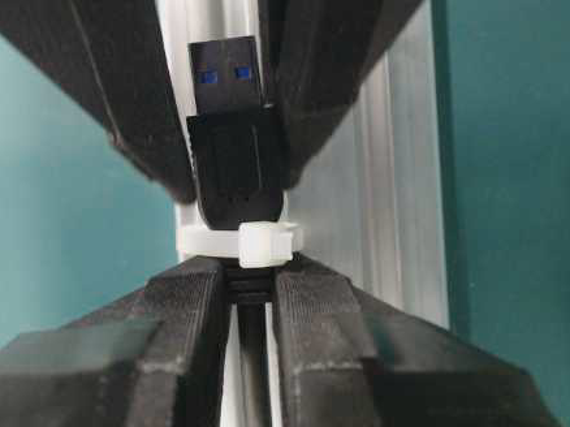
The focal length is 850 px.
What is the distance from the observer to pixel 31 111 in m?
0.214

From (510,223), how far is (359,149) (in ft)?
0.151

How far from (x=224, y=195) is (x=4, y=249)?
0.088m

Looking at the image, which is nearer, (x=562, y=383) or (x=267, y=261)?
(x=267, y=261)

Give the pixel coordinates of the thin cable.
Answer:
(250, 348)

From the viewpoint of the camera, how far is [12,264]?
21.5cm

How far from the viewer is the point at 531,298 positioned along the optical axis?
0.217 m

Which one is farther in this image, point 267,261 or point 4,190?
point 4,190

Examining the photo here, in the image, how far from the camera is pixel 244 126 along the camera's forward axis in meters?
0.149

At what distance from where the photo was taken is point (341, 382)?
0.268 feet

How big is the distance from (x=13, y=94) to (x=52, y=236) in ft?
0.122

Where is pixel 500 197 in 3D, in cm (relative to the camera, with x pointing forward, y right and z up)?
(21.7, 5.5, 0.4)

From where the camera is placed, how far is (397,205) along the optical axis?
0.201m

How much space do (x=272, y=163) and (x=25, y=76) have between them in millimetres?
93

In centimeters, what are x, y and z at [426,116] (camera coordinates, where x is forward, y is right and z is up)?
(19.9, 3.3, 2.3)

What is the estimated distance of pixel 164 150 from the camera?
4.58 inches

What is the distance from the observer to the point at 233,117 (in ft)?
0.490
